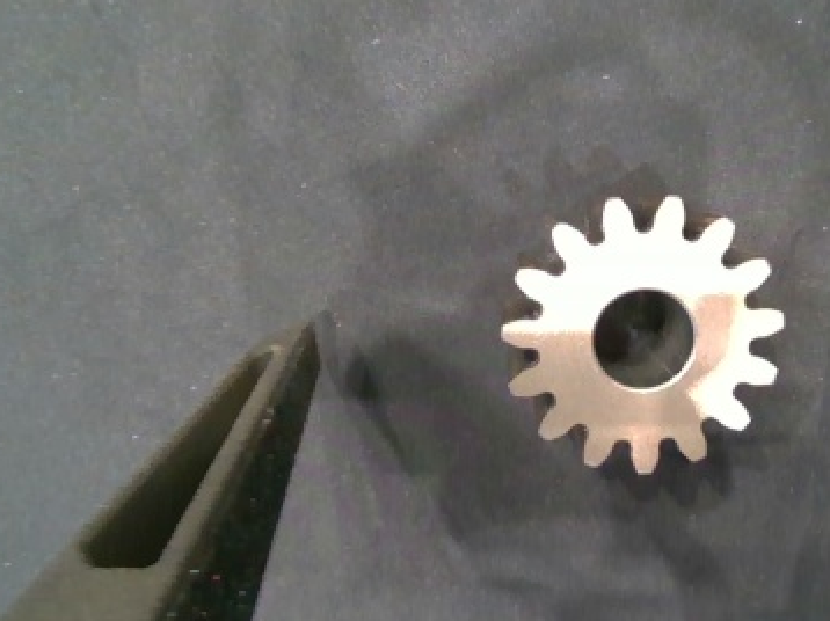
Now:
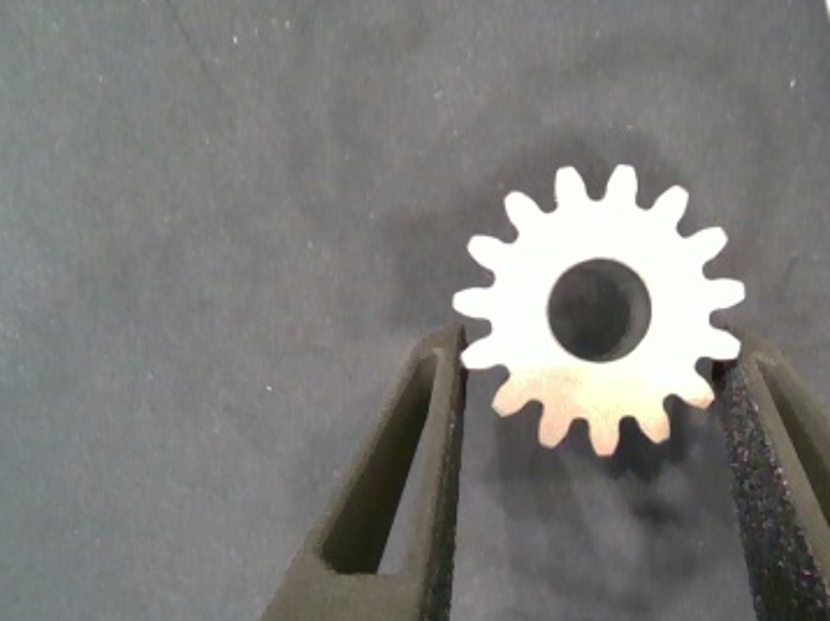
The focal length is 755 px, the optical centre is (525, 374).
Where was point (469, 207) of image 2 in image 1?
[419, 173]
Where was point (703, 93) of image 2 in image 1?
[694, 35]
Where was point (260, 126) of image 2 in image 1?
[167, 79]
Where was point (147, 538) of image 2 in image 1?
hidden
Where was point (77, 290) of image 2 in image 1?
out of view
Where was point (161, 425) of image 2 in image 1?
[70, 431]
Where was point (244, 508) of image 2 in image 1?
hidden
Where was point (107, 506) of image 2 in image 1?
[14, 524]
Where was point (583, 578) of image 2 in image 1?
[559, 594]
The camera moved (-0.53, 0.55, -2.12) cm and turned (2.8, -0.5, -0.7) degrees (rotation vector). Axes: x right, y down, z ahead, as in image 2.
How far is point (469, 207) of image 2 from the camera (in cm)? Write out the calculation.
Same point in image 1: (419, 173)
Lens distortion: small
With the camera's turn undone = (419, 173) rotated by (-2.8, 0.5, 0.7) degrees = (429, 211)
Shift in x = 429 - 469 = -40 px
Pixels from centre = 429 - 525 = -96 px
Depth = (focal length * move right - pixels from centre * move ahead) / shift = (755 * (-0.53) - (-96) * (-2.12)) / (-40) = (-400.15 - 203.52) / (-40) = -603.67 / (-40) = 15.1 cm
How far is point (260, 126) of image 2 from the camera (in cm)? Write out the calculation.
Same point in image 1: (167, 79)
Lens distortion: small
With the camera's turn undone = (167, 79) rotated by (-2.8, 0.5, 0.7) degrees = (185, 118)
Shift in x = 185 - 260 = -75 px
Pixels from centre = 185 - 525 = -340 px
Depth = (focal length * move right - pixels from centre * move ahead) / shift = (755 * (-0.53) - (-340) * (-2.12)) / (-75) = (-400.15 - 720.8) / (-75) = -1120.95 / (-75) = 14.9 cm
